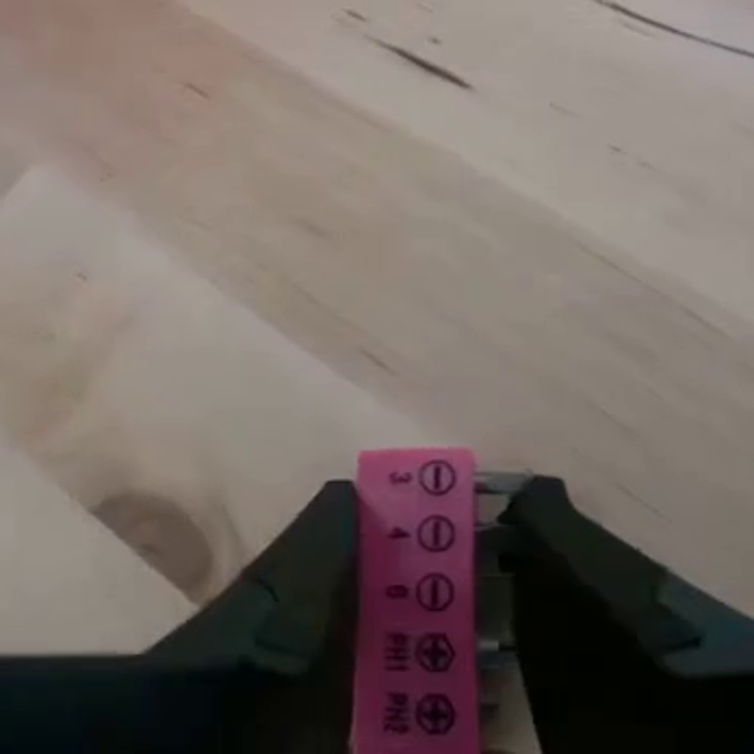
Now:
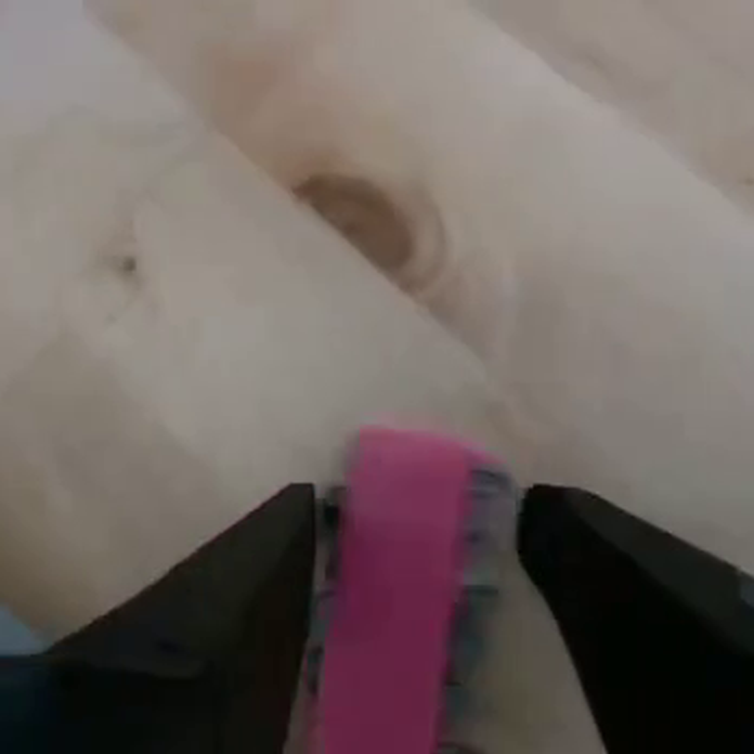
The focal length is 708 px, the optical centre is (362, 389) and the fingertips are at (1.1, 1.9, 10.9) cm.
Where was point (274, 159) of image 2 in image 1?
[71, 475]
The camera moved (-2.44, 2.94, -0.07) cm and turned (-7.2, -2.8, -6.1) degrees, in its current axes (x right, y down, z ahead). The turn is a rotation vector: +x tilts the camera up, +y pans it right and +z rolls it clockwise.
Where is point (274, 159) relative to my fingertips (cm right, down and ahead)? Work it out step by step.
In image 1: (71, 475)
Lens distortion: small
Corrected for the turn = (71, 475) rotated by (7.2, 2.8, 6.1) degrees = (109, 356)
Disparity in y = 356 - 159 = 197 px
Pixels from centre = 356 - 389 = -33 px
Depth = (focal length * move down - pixels from centre * move ahead) / disparity = (708 * 2.94 - (-33) * (-0.07)) / 197 = (2081.52 - 2.31) / 197 = 2079.21 / 197 = 10.6 cm
Right of the camera = (x - centre x) * depth / focal length = (274 - 362) * 10.6 / 708 = -1.3 cm
Down from the camera = (y - centre y) * depth / focal length = (159 - 389) * 10.6 / 708 = -3.4 cm
From the fingertips = (right, down, depth) - fingertips = (-1.3, -3.4, 10.6) - (1.1, 1.9, 10.9) = (-2.4, -5.3, -0.3) cm
Would closing now pinch that exact spot? no
